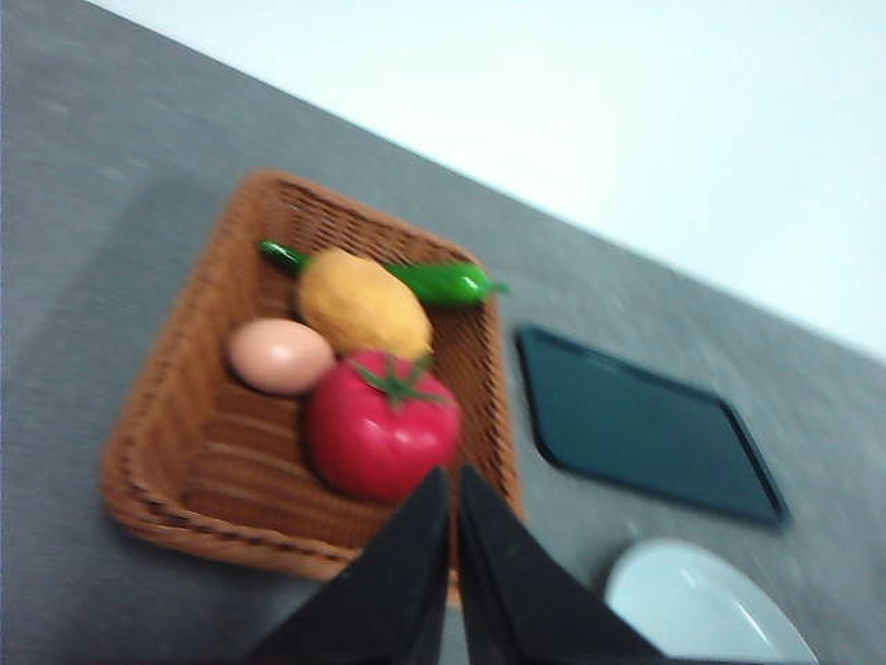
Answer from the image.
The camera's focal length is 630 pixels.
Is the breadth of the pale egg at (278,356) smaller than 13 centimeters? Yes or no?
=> yes
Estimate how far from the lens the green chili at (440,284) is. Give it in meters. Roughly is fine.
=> approximately 0.45 meters
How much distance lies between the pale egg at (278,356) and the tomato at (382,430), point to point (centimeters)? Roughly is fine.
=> approximately 8 centimeters
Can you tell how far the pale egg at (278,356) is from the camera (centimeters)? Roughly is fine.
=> approximately 35 centimeters
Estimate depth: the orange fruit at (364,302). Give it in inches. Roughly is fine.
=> approximately 15 inches
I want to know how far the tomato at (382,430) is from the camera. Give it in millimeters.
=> approximately 309 millimeters
